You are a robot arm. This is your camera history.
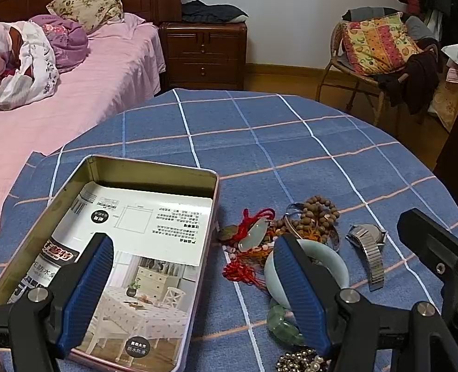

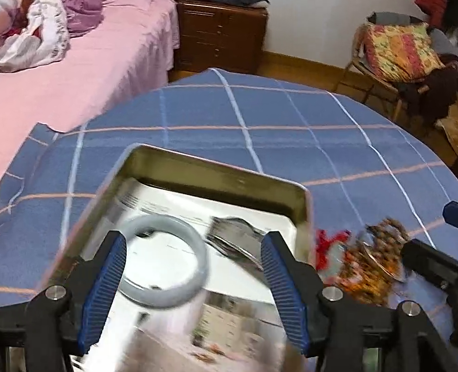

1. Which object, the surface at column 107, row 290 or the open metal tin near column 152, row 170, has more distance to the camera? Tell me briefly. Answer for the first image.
The open metal tin near column 152, row 170.
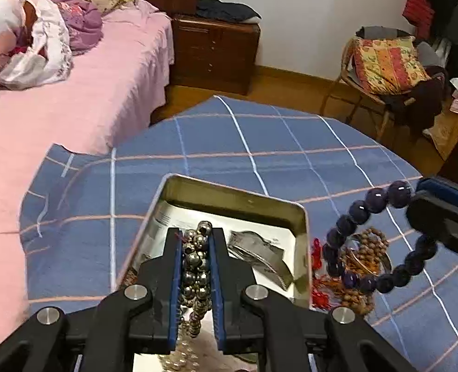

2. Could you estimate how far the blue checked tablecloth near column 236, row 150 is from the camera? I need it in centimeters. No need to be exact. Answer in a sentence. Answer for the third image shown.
That's 40 centimetres.
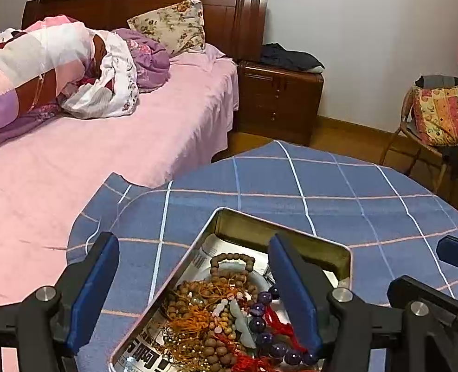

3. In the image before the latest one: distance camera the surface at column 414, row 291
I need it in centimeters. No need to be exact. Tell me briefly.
Depth: 28 centimetres.
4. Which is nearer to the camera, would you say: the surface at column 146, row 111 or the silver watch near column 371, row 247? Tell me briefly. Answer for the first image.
The silver watch near column 371, row 247, it seems.
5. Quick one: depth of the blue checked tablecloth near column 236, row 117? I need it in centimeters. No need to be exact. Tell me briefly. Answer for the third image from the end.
Roughly 34 centimetres.
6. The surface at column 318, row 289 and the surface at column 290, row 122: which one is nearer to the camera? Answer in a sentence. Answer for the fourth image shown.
Pretty sure it's the surface at column 318, row 289.
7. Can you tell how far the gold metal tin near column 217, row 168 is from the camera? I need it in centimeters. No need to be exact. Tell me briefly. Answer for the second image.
Close to 23 centimetres.
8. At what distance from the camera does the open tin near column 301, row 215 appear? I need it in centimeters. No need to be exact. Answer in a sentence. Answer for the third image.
It's roughly 29 centimetres from the lens.
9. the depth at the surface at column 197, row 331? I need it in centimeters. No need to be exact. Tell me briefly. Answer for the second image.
17 centimetres, roughly.
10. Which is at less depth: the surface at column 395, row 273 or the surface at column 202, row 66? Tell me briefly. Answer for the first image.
The surface at column 395, row 273.
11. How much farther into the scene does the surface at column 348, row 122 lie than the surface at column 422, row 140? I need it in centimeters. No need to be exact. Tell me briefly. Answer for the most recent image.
Roughly 88 centimetres.
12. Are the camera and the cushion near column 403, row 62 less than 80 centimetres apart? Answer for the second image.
no
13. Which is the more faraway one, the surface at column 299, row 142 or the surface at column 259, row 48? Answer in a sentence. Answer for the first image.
I'd go with the surface at column 259, row 48.
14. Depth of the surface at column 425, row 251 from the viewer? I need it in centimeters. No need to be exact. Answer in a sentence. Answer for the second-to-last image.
It's 12 centimetres away.
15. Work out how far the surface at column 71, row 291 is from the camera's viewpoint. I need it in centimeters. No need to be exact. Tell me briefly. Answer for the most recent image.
Looks like 7 centimetres.
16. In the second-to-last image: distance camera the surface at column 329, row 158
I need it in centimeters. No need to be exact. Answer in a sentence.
The depth is 43 centimetres.
